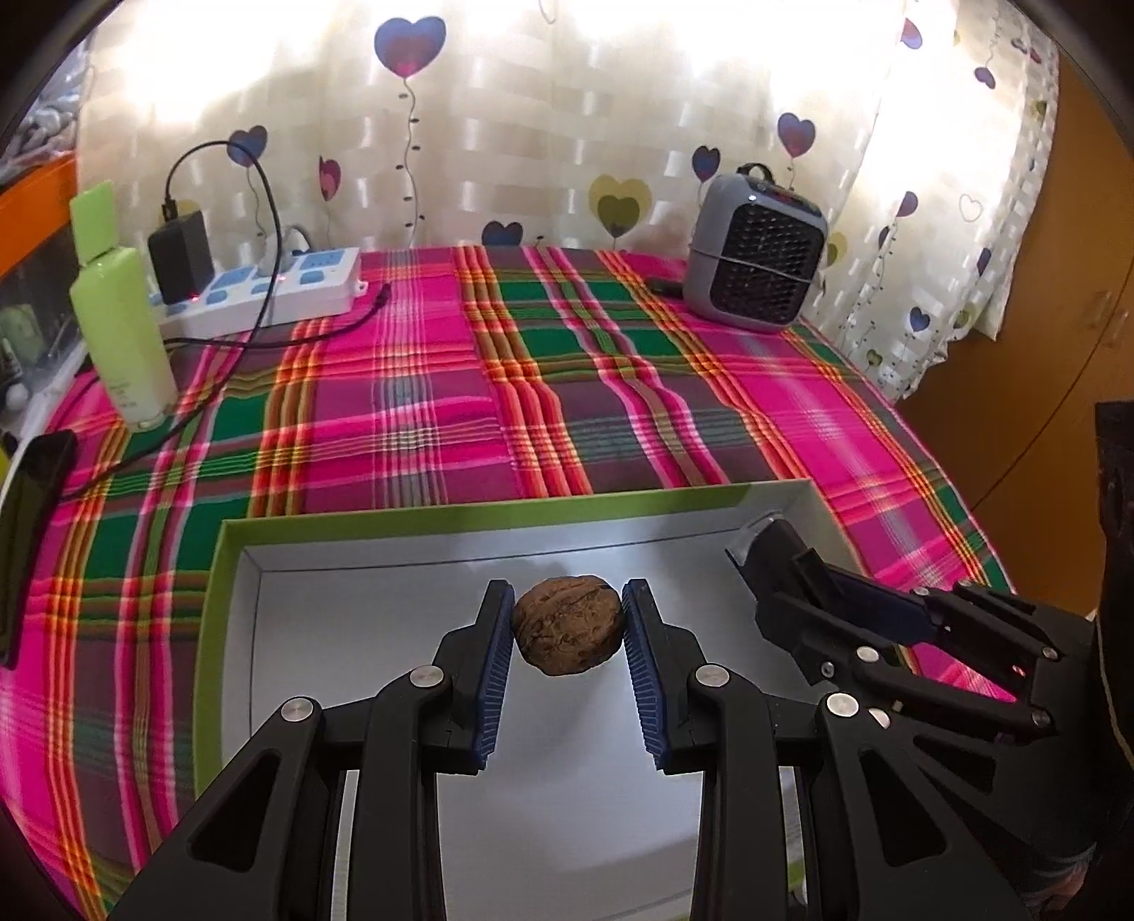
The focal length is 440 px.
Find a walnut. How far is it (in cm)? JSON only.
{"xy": [568, 625], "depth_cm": 10.1}
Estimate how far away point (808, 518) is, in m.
0.177
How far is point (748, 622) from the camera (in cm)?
16.5
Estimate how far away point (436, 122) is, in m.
0.279
